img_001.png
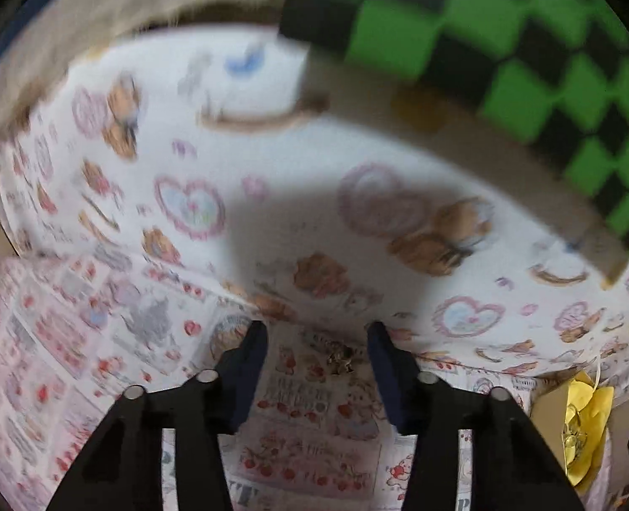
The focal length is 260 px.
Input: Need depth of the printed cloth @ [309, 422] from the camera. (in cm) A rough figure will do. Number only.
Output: 11
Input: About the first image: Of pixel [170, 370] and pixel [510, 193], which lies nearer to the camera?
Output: pixel [510, 193]
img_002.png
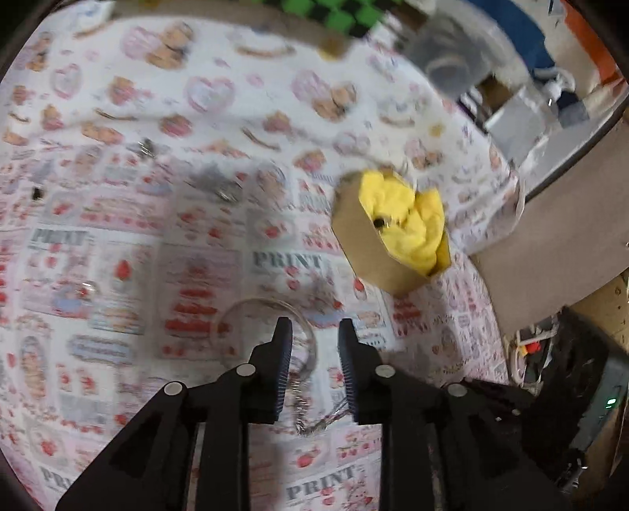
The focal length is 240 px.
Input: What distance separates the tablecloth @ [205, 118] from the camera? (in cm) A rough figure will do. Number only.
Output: 15
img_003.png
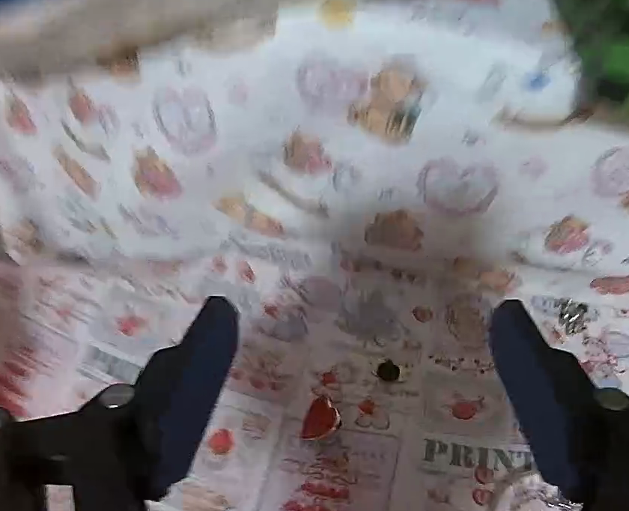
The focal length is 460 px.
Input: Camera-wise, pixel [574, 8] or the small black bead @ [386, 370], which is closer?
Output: pixel [574, 8]
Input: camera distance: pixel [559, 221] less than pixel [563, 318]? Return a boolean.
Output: true
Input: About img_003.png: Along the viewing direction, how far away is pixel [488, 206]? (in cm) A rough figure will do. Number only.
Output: 20
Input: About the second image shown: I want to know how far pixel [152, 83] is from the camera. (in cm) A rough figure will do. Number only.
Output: 11
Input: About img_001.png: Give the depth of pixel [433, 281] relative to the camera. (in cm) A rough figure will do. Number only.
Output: 9
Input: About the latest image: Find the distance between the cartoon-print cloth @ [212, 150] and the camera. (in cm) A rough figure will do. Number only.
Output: 22
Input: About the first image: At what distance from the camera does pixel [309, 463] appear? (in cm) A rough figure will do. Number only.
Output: 10
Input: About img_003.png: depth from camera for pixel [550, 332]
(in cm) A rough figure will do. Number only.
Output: 23
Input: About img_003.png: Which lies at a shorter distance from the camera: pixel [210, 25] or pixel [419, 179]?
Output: pixel [210, 25]
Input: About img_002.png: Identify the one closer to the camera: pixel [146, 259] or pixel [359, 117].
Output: pixel [146, 259]
